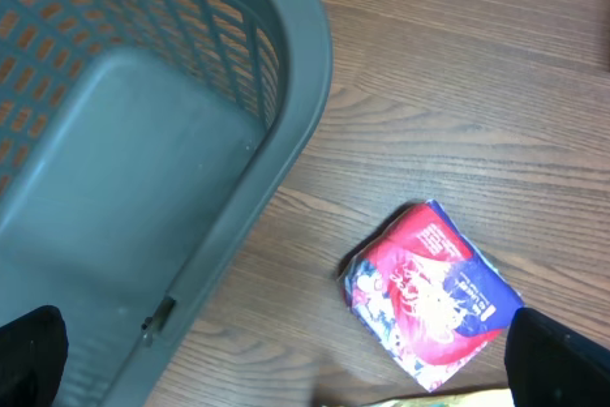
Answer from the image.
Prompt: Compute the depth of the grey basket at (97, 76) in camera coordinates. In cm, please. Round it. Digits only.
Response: 46

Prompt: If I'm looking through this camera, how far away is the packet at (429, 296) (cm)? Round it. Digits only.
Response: 38

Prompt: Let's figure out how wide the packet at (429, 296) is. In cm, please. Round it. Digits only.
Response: 12

